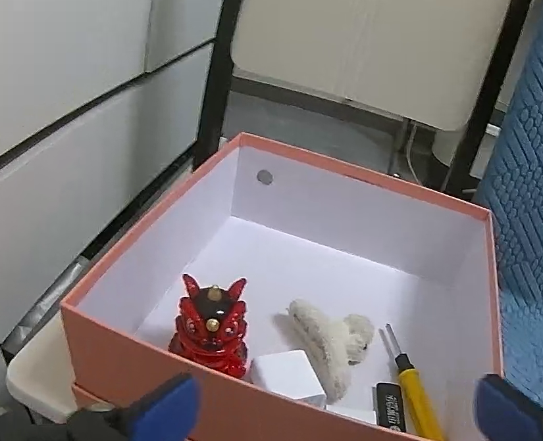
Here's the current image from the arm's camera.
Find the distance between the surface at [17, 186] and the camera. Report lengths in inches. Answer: About 19.6 in.
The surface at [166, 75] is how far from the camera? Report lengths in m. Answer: About 0.769 m.
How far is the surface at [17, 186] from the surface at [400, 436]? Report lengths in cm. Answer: About 45.9 cm.
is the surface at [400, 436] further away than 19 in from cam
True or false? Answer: False.
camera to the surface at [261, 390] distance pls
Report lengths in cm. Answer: About 28.1 cm.
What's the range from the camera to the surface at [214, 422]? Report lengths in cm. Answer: About 31.2 cm.
